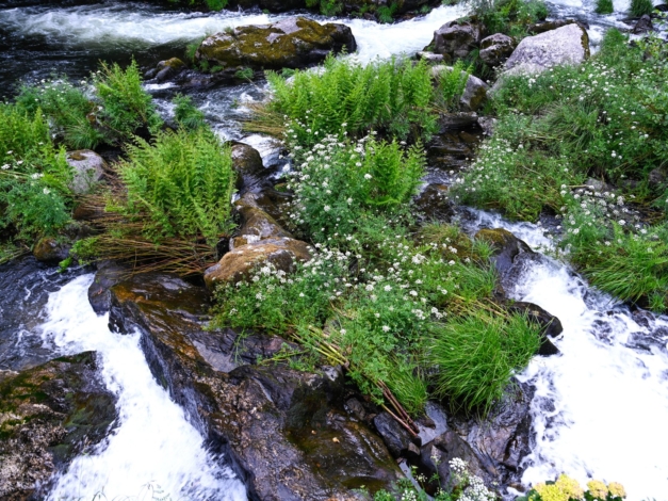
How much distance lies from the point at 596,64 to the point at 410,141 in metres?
4.24

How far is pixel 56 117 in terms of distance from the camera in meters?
9.54

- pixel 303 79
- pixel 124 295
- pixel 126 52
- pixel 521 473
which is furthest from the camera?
pixel 126 52

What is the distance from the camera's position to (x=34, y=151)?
7.92 meters

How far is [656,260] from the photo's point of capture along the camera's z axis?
6026 millimetres

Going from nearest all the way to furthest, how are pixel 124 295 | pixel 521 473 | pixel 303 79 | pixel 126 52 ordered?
pixel 521 473, pixel 124 295, pixel 303 79, pixel 126 52

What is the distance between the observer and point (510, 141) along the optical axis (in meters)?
8.83

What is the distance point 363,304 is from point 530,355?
192 cm

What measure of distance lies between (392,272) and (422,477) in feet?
7.81

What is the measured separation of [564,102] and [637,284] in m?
4.71

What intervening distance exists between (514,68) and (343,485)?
33.4 feet

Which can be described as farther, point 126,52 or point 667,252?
point 126,52

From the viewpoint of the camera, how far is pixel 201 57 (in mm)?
13427

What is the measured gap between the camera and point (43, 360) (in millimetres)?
5608

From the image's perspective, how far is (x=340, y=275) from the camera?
592 cm

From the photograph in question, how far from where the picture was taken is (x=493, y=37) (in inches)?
496

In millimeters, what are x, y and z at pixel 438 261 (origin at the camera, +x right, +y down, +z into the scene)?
(1369, 147, 6249)

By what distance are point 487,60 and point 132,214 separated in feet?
32.0

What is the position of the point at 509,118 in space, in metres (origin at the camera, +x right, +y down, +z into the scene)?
(3.35, -2.51, 9.07)

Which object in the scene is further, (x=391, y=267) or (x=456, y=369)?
(x=391, y=267)

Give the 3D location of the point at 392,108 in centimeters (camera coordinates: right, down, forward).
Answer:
(114, -277, 929)

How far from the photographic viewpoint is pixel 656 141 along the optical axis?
736cm
